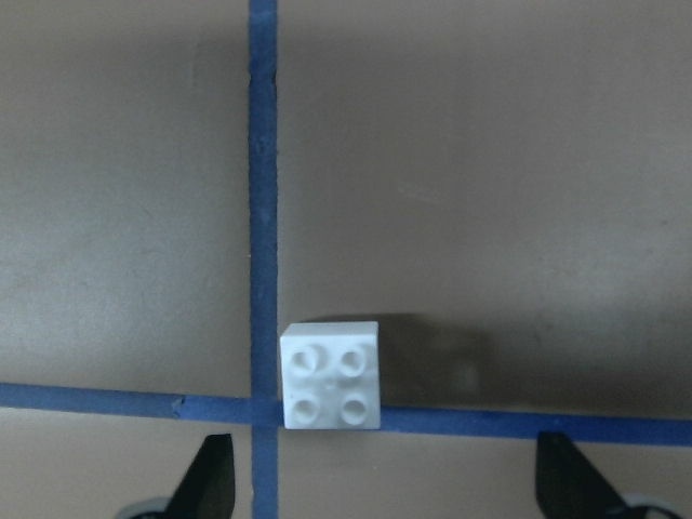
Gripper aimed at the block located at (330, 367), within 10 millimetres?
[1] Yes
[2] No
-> [2] No
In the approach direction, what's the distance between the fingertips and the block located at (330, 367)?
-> 0.7 centimetres.
